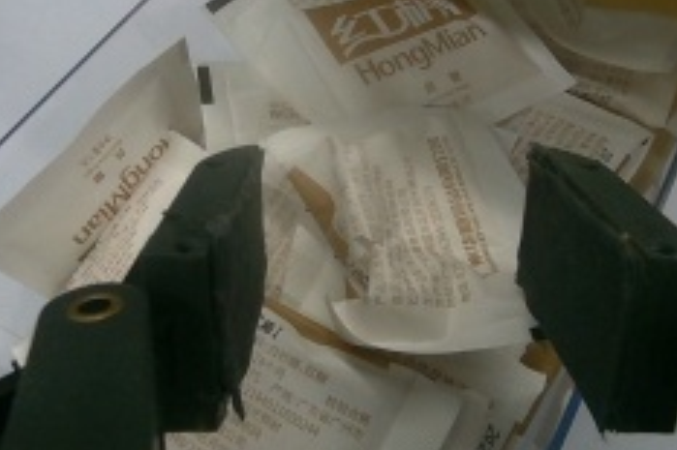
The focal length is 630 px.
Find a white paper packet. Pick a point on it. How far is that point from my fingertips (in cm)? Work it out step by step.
Where the fingertips would meet: at (386, 187), depth ≈ 11.2 cm
White paper packet: at (30, 242), depth ≈ 14.3 cm
Forward = object depth - fingertip depth = 14.3 - 11.2 = 3.1 cm
Right of the fingertips ≈ -7.8 cm
Down from the fingertips ≈ 1.4 cm
Straight-line distance = √(forward² + right² + down²) = √(3.1² + (-7.8)² + 1.4²) = 8.5 cm
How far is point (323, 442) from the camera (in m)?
0.11
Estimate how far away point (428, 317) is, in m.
0.11
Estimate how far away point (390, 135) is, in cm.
13.5
